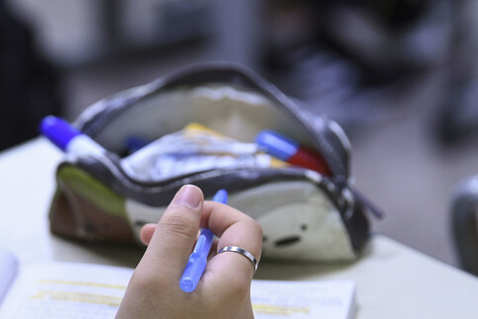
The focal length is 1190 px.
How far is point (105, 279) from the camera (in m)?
0.81
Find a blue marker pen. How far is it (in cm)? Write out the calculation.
Position in the image: (199, 253)
Opposite edges: (185, 291), (223, 189)
Span in pixels = √((223 − 185)² + (291 − 189)²) = 109 px
Physical span ≈ 6.3 cm
Depth = focal length × physical span ÷ span in pixels = 1190 × 6.3 ÷ 109 = 68.8 cm
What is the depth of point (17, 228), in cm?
91.0
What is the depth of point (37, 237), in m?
0.90
